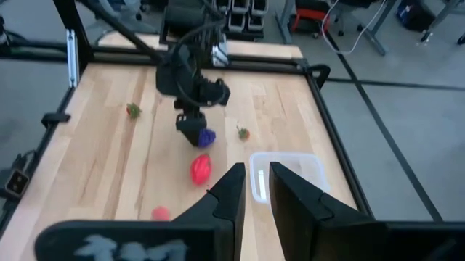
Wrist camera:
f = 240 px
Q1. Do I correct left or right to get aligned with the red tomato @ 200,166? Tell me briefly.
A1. For the red tomato @ 200,166, it's left.

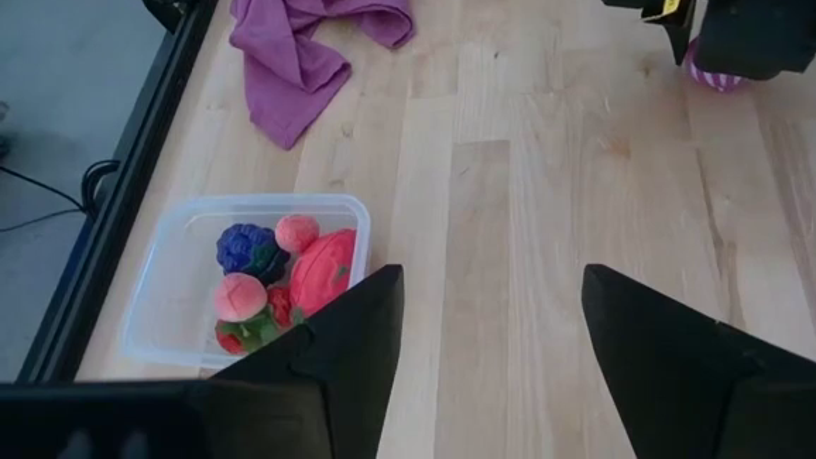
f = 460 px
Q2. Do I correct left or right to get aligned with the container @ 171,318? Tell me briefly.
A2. For the container, it's left.

